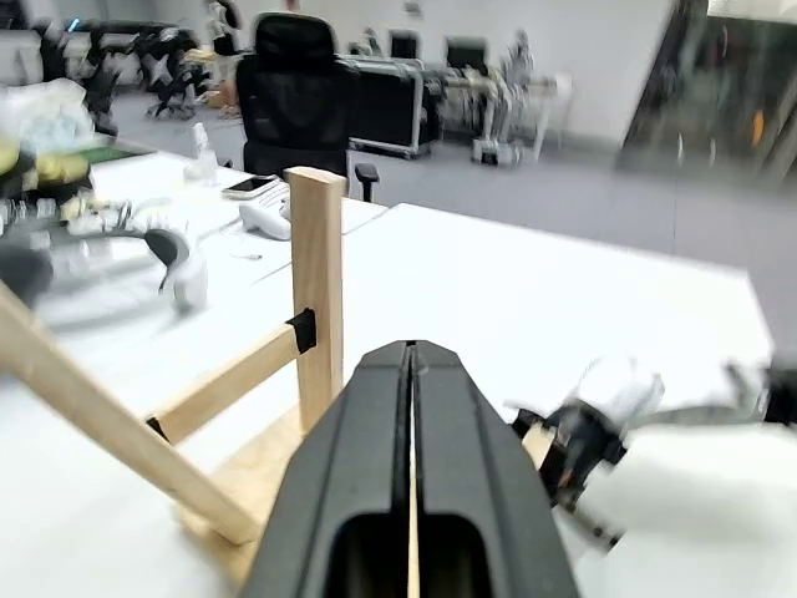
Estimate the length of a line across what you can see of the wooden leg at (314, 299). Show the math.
Actual size ~ 2.7 cm
Opposite edges: (294, 300), (341, 298)
Apparent size = sqrt((341 - 294)**2 + (300 - 298)**2) = 47 px
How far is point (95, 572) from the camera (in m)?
0.247
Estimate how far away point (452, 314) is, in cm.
51.4
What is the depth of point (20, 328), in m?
0.107
